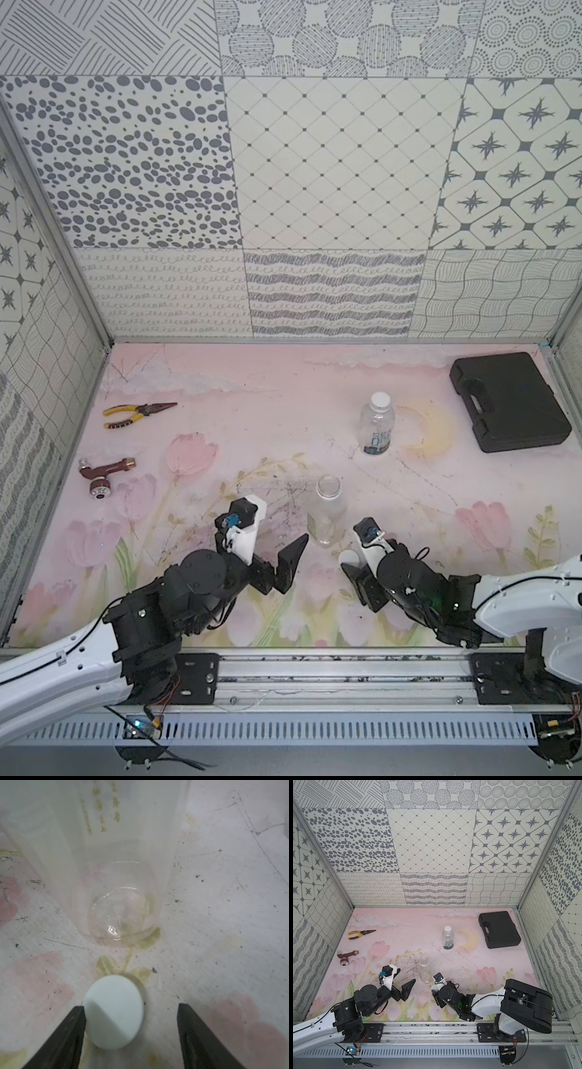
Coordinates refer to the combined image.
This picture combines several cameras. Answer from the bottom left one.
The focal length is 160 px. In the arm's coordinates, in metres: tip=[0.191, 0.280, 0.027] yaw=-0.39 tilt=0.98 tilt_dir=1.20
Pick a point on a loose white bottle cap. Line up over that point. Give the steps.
Loose white bottle cap: at (112, 1011)
Spot straight below the gripper: (130, 1013)
Offset right in the picture ≈ -0.011 m
Offset up in the picture ≈ 0.001 m
Picture right, in the arm's axes = (cos(yaw), sin(yaw)) = (cos(-0.39), sin(-0.39)) = (0.925, -0.380)
Picture up, in the arm's axes = (-sin(yaw), cos(yaw)) = (0.380, 0.925)
Move = offset right · picture right + offset up · picture up = -0.011 · (0.925, -0.380) + 0.001 · (0.380, 0.925) = (-0.010, 0.005) m
Goal = tip + move = (0.191, 0.280) + (-0.010, 0.005) = (0.181, 0.285) m
Length of the move = √((-0.010)² + 0.005²) = 0.011 m
Lined up already (within 0.02 m)? 0.011 < 0.02, so yes
